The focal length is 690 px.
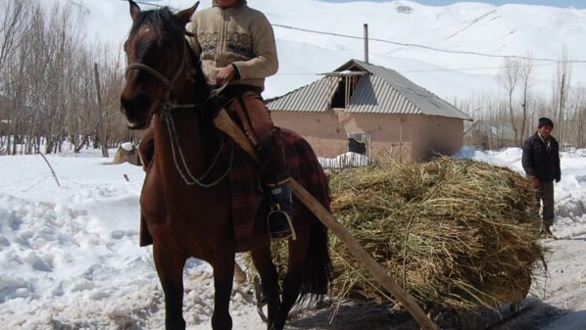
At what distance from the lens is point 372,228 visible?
18.8 feet

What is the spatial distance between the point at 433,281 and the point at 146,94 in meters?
2.67

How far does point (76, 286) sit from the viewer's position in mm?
7289

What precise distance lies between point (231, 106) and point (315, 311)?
2.83 metres

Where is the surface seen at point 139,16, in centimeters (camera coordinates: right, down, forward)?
(-86, -85, 408)

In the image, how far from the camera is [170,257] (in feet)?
14.2

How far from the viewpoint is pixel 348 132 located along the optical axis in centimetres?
3672

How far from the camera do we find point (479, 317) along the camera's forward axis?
6.18 metres

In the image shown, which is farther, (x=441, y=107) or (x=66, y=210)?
(x=441, y=107)

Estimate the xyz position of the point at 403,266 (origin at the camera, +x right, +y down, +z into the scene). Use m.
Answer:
(0.86, 0.80, 5.34)

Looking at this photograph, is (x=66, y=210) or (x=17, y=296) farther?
(x=66, y=210)

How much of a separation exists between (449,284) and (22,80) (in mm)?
44732

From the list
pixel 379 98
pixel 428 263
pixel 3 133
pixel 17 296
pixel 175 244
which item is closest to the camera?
pixel 175 244

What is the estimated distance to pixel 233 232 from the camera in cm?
440

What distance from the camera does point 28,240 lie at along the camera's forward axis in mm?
8387

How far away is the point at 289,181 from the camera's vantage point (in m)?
4.77

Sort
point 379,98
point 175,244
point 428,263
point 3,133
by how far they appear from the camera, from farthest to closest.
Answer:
point 3,133
point 379,98
point 428,263
point 175,244

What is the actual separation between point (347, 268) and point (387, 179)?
102 cm

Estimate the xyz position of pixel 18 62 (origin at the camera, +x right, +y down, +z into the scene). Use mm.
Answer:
(-16831, -6363, 45185)

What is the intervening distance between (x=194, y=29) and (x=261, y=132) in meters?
0.94

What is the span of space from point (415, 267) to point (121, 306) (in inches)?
110

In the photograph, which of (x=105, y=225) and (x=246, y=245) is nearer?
(x=246, y=245)

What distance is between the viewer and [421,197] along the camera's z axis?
6.02 meters
